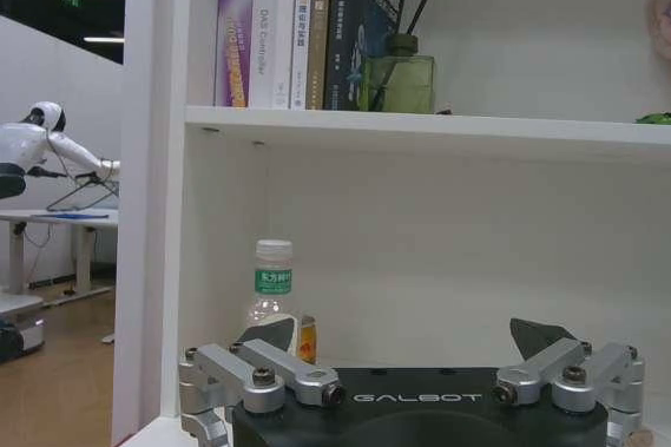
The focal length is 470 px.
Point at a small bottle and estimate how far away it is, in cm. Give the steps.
Position in the image: (399, 79)
Endpoints: (364, 72), (434, 74)
Span in the image = sqrt((434 - 364)^2 + (74 - 72)^2) = 70 px
Physical span: about 8.7 cm
Distance = focal length * physical span / span in the image = 470 * 8.7 / 70 = 58.4 cm
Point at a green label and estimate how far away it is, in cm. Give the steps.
Position in the image: (271, 282)
Endpoints: (255, 281), (290, 281)
Span in the image = 290 - 255 = 35 px
Physical span: about 3.8 cm
Distance = focal length * physical span / span in the image = 470 * 3.8 / 35 = 51.0 cm
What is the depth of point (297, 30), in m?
0.526
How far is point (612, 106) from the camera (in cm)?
65.7
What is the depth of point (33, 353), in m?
2.590
